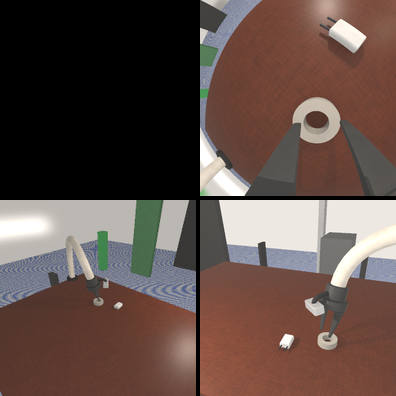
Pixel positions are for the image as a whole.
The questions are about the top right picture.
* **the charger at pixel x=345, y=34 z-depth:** 9 centimetres
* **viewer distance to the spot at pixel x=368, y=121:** 11 centimetres
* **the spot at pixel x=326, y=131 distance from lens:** 11 centimetres
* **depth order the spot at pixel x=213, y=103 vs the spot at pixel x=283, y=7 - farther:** the spot at pixel x=213, y=103
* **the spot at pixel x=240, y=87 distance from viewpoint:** 16 centimetres
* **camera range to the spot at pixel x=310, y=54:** 12 centimetres
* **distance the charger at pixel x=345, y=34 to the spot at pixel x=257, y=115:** 18 centimetres
